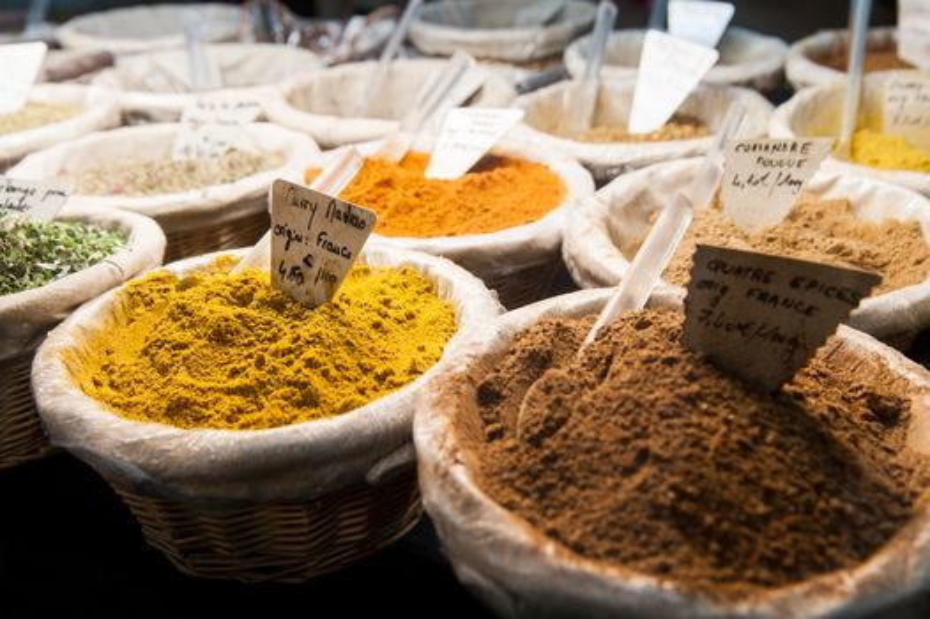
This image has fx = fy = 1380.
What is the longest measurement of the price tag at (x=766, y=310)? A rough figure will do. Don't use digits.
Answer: twelve centimetres
